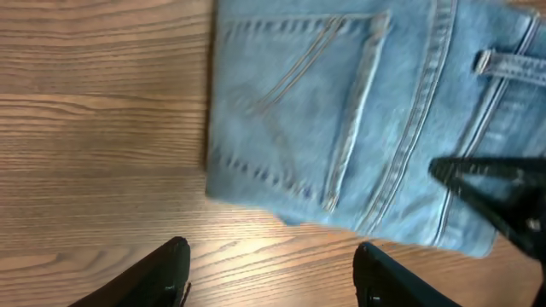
The z-distance from the camera to point (x=526, y=228) is one hundred seventy-one millimetres.
The z-distance from the camera to point (x=196, y=108) is two hundred seventy-one millimetres.
The z-distance from the camera to point (x=206, y=182) is two hundred eighty-nine millimetres.
The z-distance from the camera to point (x=174, y=67) is two hundred fifty-seven millimetres.
The z-distance from the camera to point (x=109, y=70) is two hundred forty-seven millimetres.
The z-distance from the camera to point (x=513, y=206) is one hundred eighty-two millimetres.
The picture puts point (x=318, y=275) at a depth of three hundred fifty-seven millimetres.
